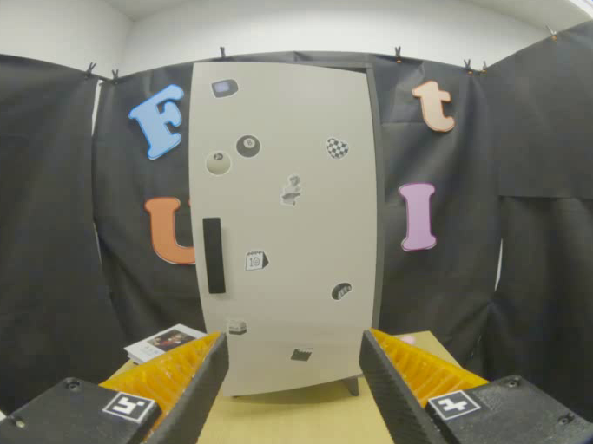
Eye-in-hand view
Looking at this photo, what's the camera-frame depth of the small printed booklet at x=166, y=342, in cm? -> 77.5
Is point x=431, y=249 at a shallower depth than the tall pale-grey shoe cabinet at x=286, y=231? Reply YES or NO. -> NO
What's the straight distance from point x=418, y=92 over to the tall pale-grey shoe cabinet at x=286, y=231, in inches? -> 40.0
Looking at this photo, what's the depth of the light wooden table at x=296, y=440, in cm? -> 45.9
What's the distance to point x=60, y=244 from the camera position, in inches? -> 34.5
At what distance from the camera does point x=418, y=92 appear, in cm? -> 103.3
